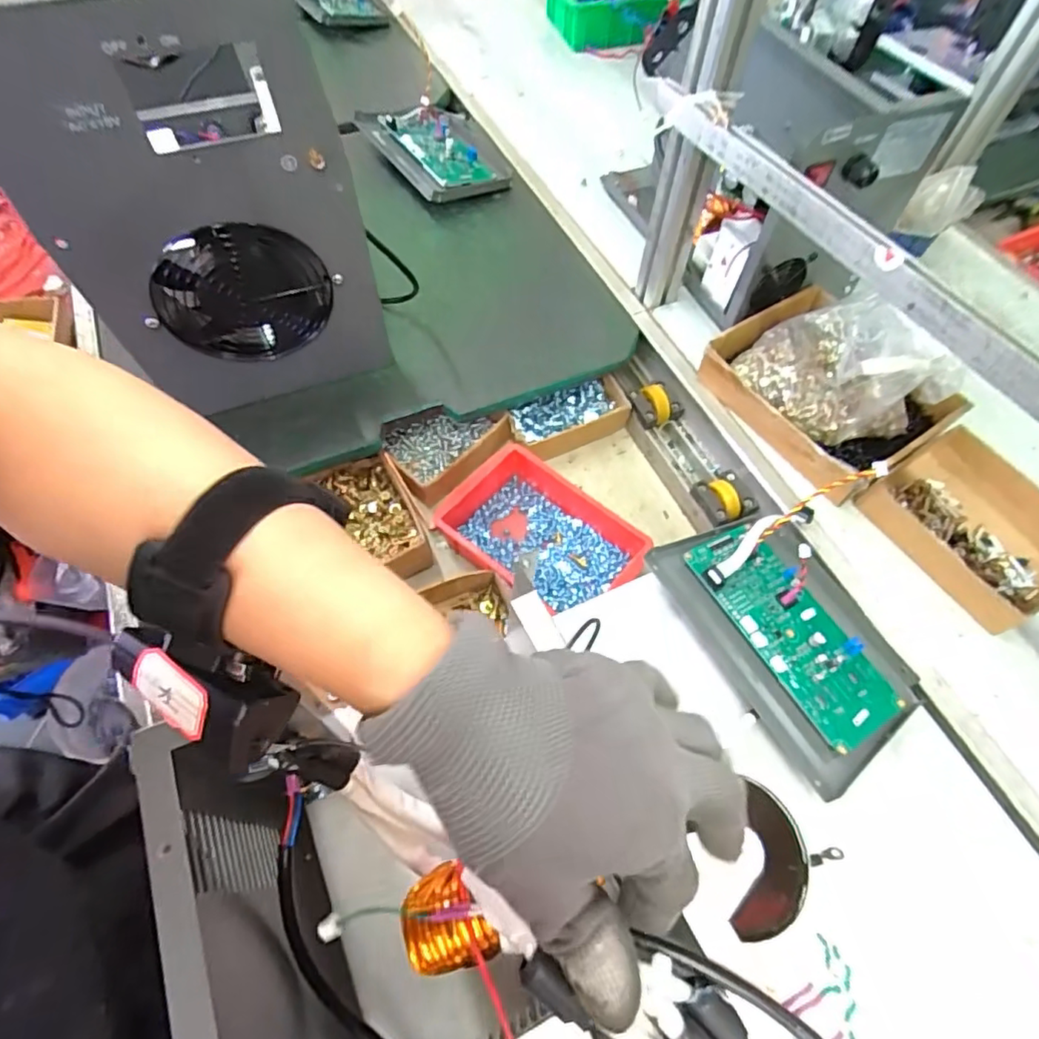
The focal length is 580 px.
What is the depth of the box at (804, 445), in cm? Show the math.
Opposite edges: (748, 317), (906, 458)
Real span ≈ 21.6 cm
Span in the image = √((906 - 748)² + (458 - 317)²) = 212 px
Depth = focal length · real span / span in the image = 580 · 21.6 / 212 = 59.1 cm
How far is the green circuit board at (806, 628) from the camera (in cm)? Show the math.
Opposite edges: (717, 536), (873, 734)
Real span ≈ 22.0 cm
Span in the image = √((873 - 717)² + (734 - 536)²) = 252 px
Depth = focal length · real span / span in the image = 580 · 22.0 / 252 = 50.6 cm
